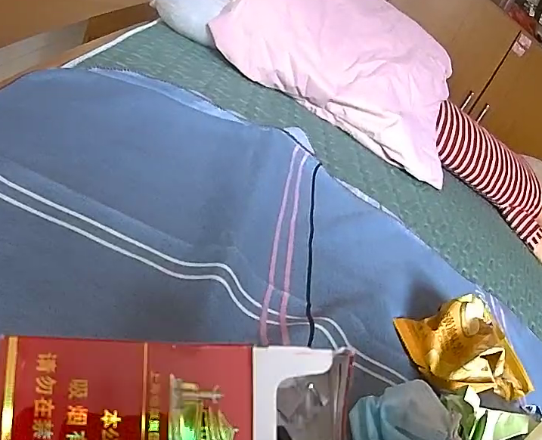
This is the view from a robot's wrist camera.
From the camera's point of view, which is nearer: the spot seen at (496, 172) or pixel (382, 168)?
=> Pixel (382, 168)
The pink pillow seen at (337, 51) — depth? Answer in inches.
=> 30.7 in
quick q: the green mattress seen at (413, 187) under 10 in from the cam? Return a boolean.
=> False
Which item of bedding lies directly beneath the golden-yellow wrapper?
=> The blue blanket
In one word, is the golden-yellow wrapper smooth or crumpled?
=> Crumpled
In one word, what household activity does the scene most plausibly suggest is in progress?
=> Tidying
